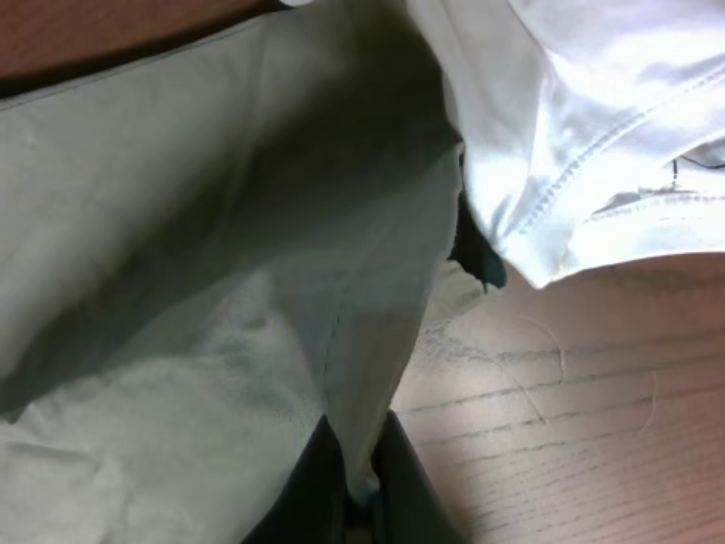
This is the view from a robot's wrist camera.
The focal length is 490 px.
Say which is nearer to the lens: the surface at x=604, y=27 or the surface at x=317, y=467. The surface at x=317, y=467.
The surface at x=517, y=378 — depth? Approx. 21.9 cm.
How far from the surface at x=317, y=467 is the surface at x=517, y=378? Approx. 16.8 cm.
